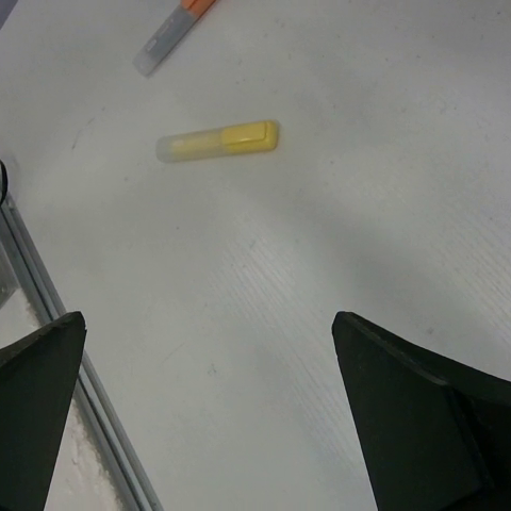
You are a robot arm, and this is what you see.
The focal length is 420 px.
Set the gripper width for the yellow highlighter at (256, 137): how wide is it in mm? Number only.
24

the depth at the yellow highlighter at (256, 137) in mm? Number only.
334

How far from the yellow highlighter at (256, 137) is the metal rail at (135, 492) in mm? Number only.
329

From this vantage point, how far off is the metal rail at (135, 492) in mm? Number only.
378

